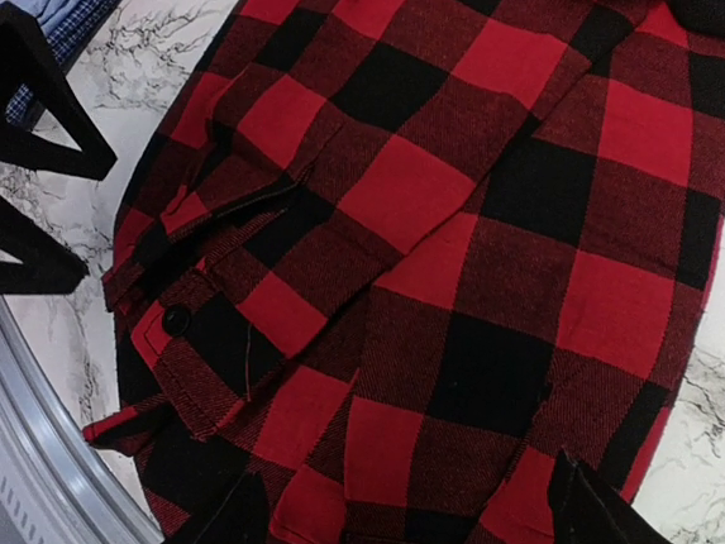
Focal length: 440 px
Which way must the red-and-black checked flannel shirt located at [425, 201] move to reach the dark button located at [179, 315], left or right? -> left
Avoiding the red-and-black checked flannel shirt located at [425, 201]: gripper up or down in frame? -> down
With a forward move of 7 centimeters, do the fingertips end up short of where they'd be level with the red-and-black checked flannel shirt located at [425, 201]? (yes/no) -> yes
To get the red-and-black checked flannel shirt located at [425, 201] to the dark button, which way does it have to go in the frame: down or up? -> down
